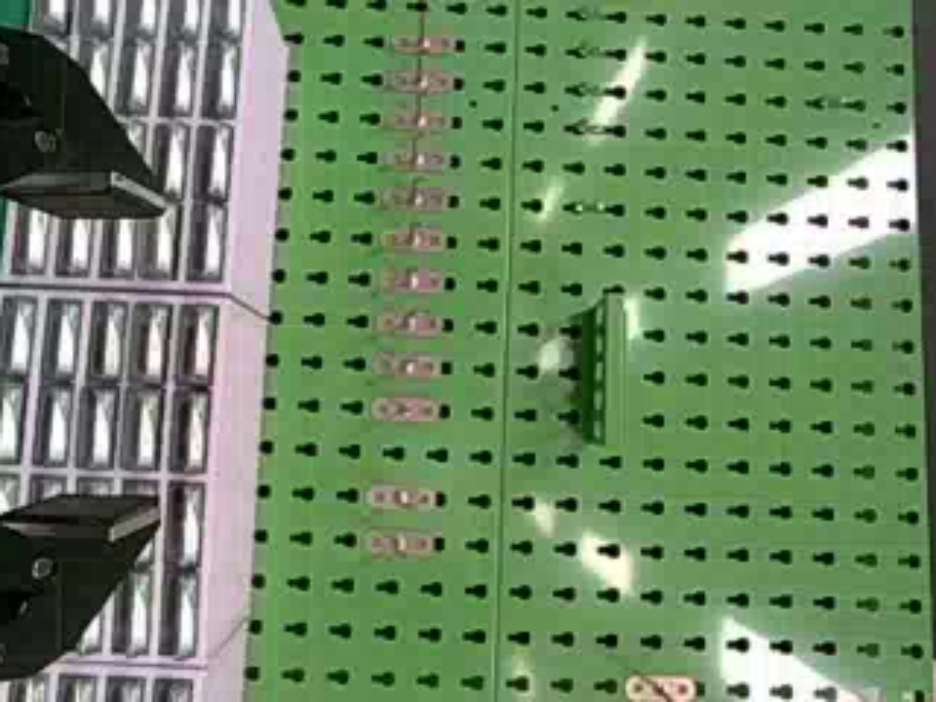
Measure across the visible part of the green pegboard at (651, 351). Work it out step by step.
Real size ≈ 77.0 cm
Opposite edges: (273, 351), (919, 351)
Apparent size = 919 − 273 = 646 px
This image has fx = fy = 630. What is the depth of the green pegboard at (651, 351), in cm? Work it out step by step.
Depth = focal length × real size ÷ apparent size = 630 × 77.0 ÷ 646 = 75.1 cm
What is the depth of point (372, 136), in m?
0.766
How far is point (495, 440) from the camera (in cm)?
73.1
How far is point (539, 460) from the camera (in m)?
0.729
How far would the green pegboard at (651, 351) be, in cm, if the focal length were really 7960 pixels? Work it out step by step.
Depth = focal length × real size ÷ apparent size = 7960 × 77.0 ÷ 646 = 948.8 cm
